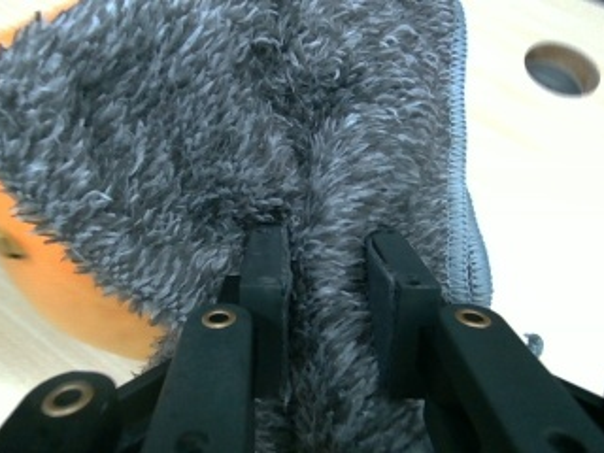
<question>So how far away from us is point column 114, row 216 in this picture? Report lengths in cm.</question>
<answer>Approximately 8.8 cm.</answer>
<question>camera to point column 569, row 218 distance pls
Report lengths in cm.</question>
<answer>23.4 cm from the camera.</answer>
<question>How far back from the lens is the grey cloth located at column 218, row 114? Report lengths in cm.</question>
<answer>The depth is 9.3 cm.</answer>
